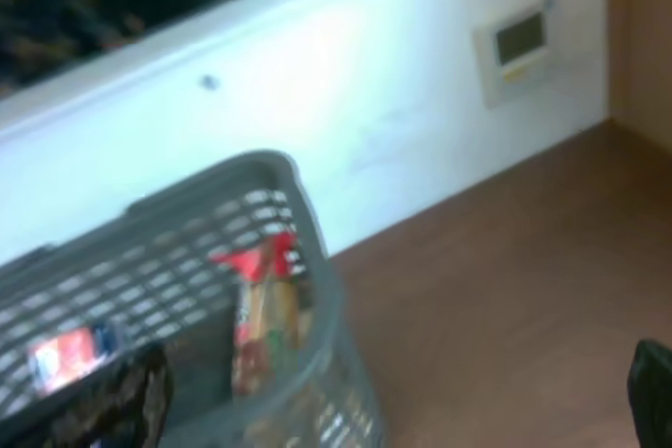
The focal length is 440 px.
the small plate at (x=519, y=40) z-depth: 638 mm
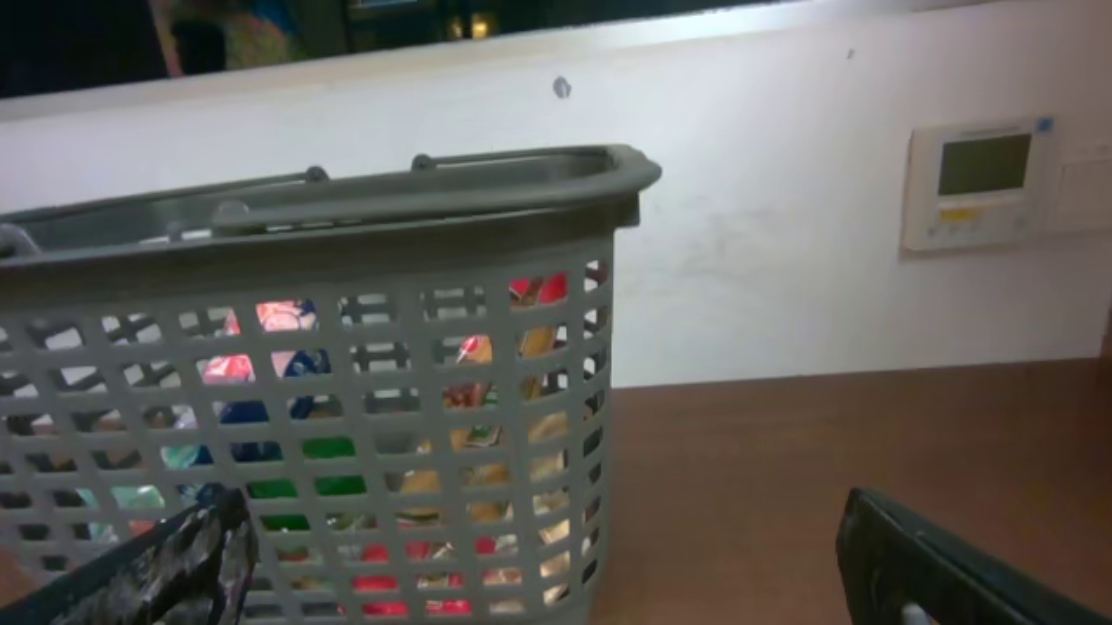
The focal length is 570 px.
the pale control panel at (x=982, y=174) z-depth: 554 mm
